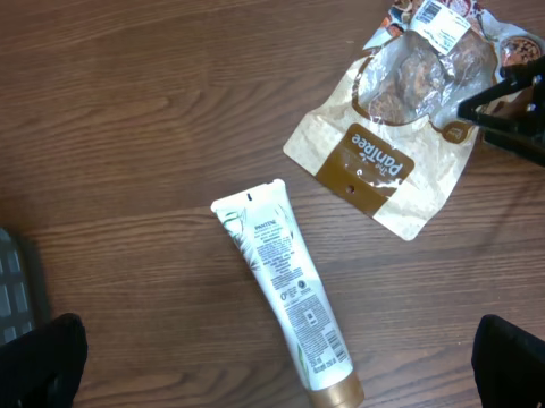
Query: Tell me how much farther the gripper must advance to line up with the gold cap. Report lengths in cm. A rough figure will do. Don't use digits.
Result: fourteen centimetres
Query: How far do the arm's fingertips sit from the tube? Report lengths in cm. A rough figure will do. Don't use digits.
Result: twenty-five centimetres
Query: Which way, up or down in its own camera frame, should the end effector shift to point directly at the gold cap?
Result: down
